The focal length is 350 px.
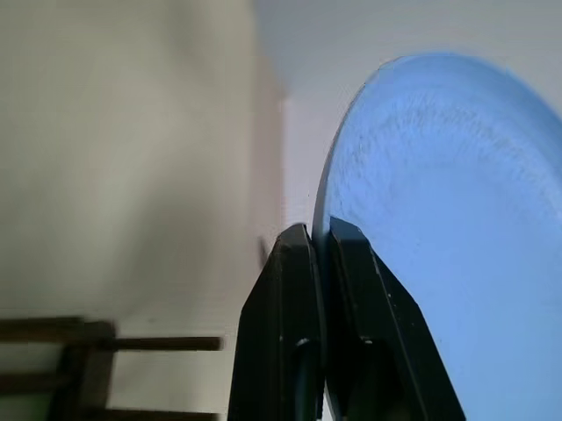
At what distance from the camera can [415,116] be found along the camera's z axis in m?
0.145

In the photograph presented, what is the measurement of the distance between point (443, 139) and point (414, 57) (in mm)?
37

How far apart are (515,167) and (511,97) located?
35 millimetres

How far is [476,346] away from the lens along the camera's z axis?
0.423ft

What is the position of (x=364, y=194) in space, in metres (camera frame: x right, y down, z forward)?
(0.031, -0.006, 0.122)

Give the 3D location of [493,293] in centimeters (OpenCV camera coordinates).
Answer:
(9.1, 3.5, 14.3)

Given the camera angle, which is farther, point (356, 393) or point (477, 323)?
point (477, 323)

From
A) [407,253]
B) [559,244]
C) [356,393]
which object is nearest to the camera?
[356,393]

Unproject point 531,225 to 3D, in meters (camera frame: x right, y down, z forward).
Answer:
(0.127, 0.008, 0.171)

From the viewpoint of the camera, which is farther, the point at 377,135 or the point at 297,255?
the point at 377,135

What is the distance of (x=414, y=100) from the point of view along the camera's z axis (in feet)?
0.477

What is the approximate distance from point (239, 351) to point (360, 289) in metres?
0.025

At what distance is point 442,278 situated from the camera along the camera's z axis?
0.427 ft

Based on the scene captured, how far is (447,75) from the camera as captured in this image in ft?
0.500

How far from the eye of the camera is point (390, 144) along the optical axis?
13.5 cm

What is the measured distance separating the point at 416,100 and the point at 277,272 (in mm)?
112

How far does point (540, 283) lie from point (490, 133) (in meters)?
0.075

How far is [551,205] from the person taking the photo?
0.179m

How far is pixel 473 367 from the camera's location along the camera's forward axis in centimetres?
12.5

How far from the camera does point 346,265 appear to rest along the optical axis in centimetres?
7.2

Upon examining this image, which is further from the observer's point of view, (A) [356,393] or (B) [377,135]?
(B) [377,135]

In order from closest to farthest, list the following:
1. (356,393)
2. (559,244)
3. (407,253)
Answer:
(356,393)
(407,253)
(559,244)

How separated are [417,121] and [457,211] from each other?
4.2cm
